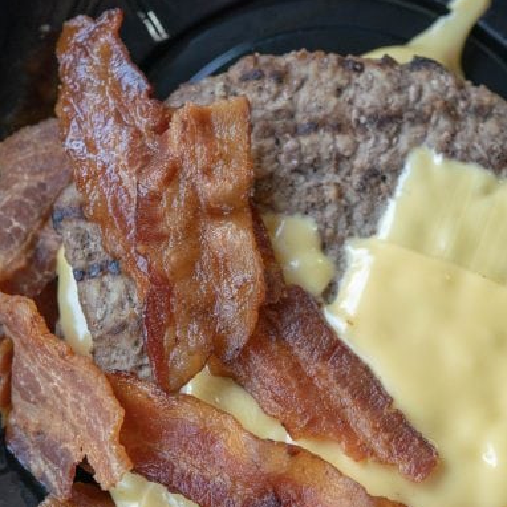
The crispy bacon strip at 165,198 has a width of 2.8 centimetres.
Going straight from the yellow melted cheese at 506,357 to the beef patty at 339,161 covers 4.7 centimetres.
